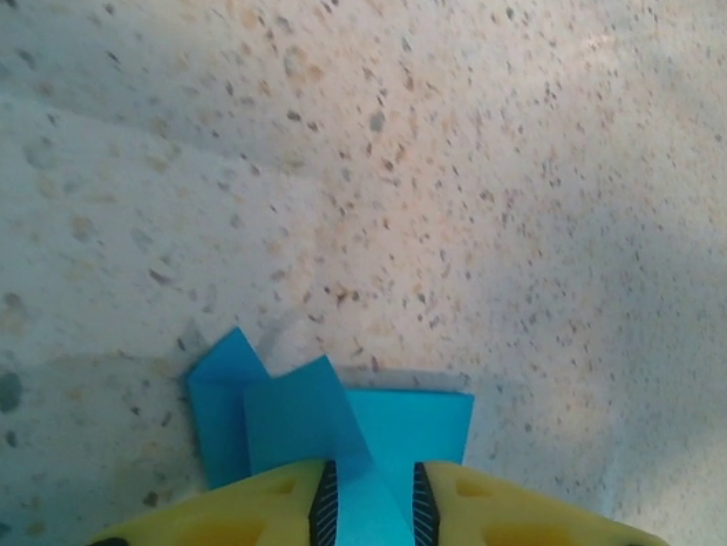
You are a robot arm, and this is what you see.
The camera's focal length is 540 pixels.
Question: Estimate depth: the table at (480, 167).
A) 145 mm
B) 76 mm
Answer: A) 145 mm

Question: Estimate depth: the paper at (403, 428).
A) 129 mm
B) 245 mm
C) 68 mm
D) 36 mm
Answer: A) 129 mm

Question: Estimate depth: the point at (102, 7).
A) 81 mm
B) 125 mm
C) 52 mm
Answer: A) 81 mm

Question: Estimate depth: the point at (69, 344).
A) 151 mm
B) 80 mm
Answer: B) 80 mm

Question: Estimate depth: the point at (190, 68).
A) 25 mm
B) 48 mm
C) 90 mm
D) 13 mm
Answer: C) 90 mm

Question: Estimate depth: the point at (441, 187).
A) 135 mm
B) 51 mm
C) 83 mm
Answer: A) 135 mm

